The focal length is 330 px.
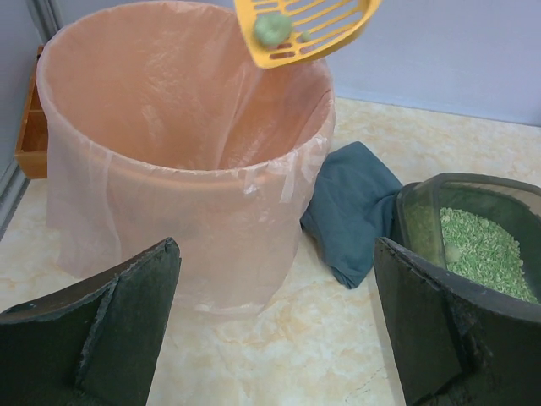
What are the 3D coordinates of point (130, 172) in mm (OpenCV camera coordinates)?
(-90, -19, 206)

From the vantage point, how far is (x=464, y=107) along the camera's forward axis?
0.795 meters

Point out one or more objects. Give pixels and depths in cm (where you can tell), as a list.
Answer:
- scoop (325, 34)
- bucket (169, 169): 20.7 cm

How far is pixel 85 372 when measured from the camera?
0.078 meters

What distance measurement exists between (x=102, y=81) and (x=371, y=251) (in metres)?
0.391

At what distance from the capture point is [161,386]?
346 millimetres

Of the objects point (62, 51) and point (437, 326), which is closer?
point (437, 326)

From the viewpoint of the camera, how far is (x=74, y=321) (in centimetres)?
7.3

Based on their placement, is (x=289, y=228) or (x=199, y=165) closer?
(x=289, y=228)

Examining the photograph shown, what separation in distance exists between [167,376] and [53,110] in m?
0.285

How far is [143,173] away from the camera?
206 millimetres

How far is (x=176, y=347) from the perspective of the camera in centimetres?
37.2

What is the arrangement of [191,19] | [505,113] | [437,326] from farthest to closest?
[505,113]
[191,19]
[437,326]

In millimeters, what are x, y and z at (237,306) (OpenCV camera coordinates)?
(-34, 94, 301)

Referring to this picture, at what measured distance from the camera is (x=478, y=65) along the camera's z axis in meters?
0.710

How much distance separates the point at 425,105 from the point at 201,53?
60.5 centimetres

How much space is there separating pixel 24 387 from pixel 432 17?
0.769m

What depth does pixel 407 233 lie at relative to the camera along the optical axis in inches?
17.73
